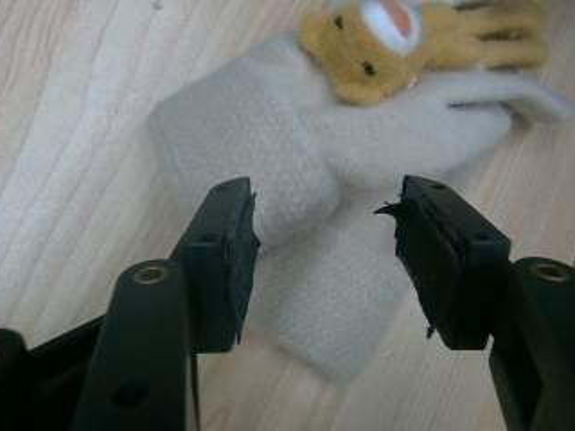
- At what distance from the camera does the knitted cuff near [322, 270] appear? I need it in m. Format: JSON
- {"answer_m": 0.150}
- Compute the depth of the spot at pixel [256, 96] in camera coordinates. I need it in m. Format: JSON
- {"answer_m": 0.143}
- which is deeper the spot at pixel [184, 266] or the spot at pixel [317, 87]
Format: JSON
- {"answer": "spot at pixel [317, 87]"}
- Give the depth of the spot at pixel [87, 155] relative to the camera. I need it in m. Format: JSON
- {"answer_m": 0.158}
- How far off is the knitted cuff near [322, 270] from the spot at pixel [365, 157]? I need it in m. Format: JSON
- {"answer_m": 0.046}
- what is distance of the spot at pixel [369, 266] to the camera
I need it in m. Format: JSON
- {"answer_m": 0.156}
